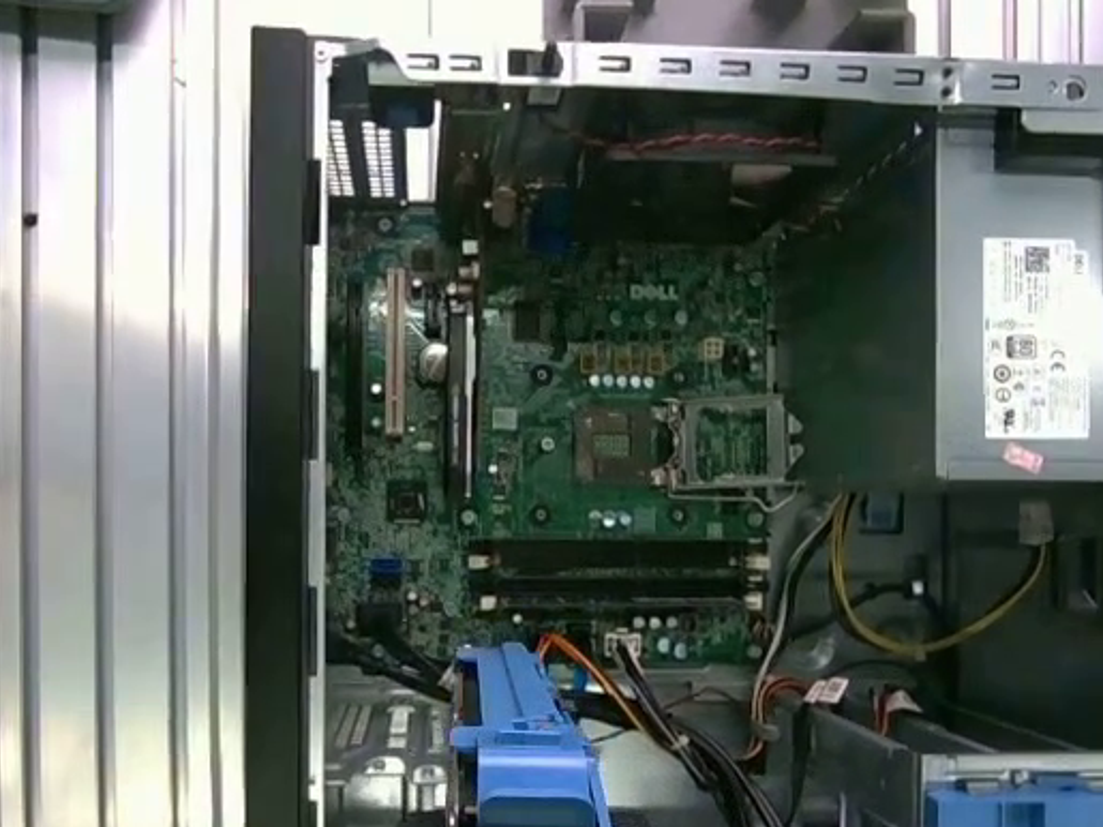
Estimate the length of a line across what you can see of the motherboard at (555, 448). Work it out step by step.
Physical span ~ 20.8 cm
Endpoints: (549, 630), (563, 247)
Apparent span = sqrt((563 - 549)**2 + (630 - 247)**2) = 383 px
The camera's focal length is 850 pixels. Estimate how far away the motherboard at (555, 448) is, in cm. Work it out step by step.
Depth = focal length * physical span / apparent span = 850 * 20.8 / 383 = 46.2 cm
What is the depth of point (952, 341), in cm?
32.6
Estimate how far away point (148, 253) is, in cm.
46.9
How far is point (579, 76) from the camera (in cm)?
30.3
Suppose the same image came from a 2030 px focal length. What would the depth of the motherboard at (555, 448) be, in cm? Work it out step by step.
Depth = focal length * physical span / apparent span = 2030 * 20.8 / 383 = 110.2 cm
